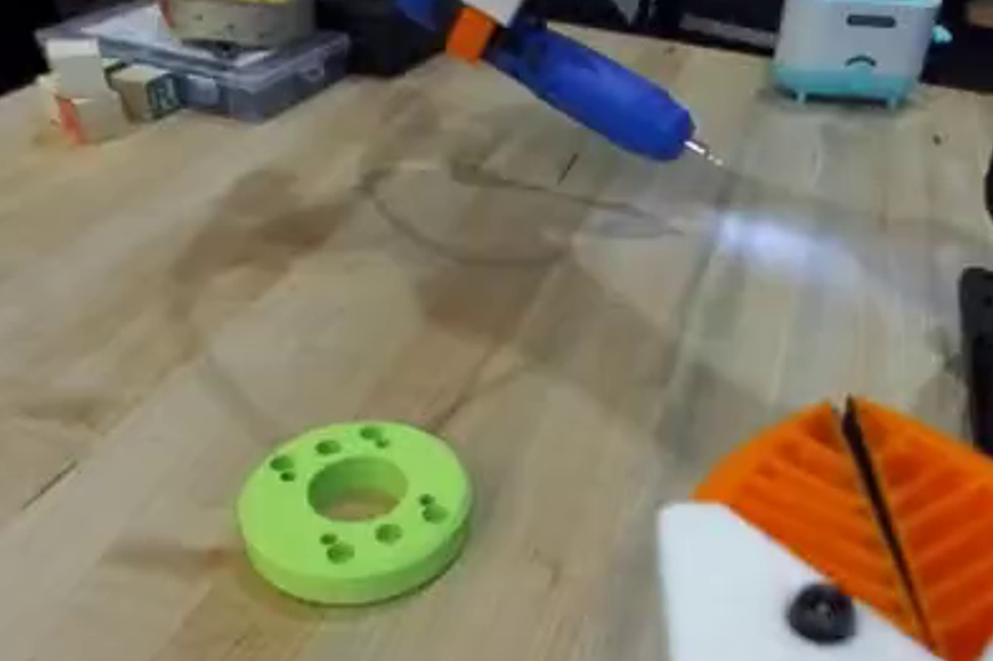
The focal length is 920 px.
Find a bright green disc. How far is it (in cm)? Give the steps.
Position in the image: (355, 497)
Edge pixels: (239, 514), (467, 514)
Apparent span = 467 − 239 = 228 px
Actual span ≈ 8.5 cm
Depth = focal length × actual span ÷ apparent span = 920 × 8.5 ÷ 228 = 34.3 cm
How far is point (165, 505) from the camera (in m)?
0.375
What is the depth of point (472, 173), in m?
0.648
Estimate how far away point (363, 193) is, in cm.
60.8
